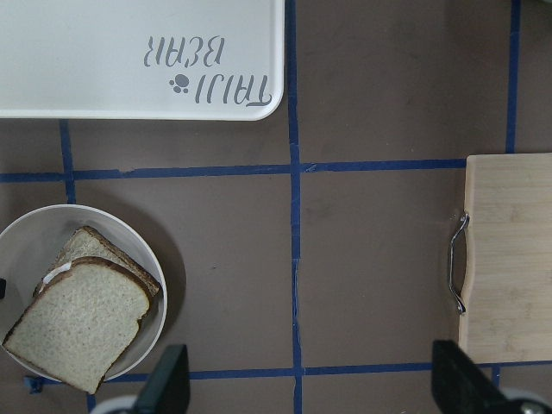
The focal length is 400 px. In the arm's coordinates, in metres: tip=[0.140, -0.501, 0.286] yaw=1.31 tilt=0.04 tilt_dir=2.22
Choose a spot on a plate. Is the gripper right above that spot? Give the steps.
Plate: pixel (31, 241)
Where the gripper would land: (283, 238)
Offset right in the picture ≈ -0.273 m
Offset up in the picture ≈ 0.005 m
Picture right, in the arm's axes = (cos(yaw), sin(yaw)) = (cos(1.31), sin(1.31)) = (0.258, 0.966)
Picture up, in the arm's axes = (-sin(yaw), cos(yaw)) = (-0.966, 0.258)
Move = offset right × picture right + offset up × picture up = -0.273 × (0.258, 0.966) + 0.005 × (-0.966, 0.258) = (-0.075, -0.262) m
Goal = tip + move = (0.140, -0.501) + (-0.075, -0.262) = (0.065, -0.763) m
Length of the move = √((-0.075)² + (-0.262)²) = 0.273 m
Lined up (within 0.02 m)? 0.273 ≥ 0.02, so no
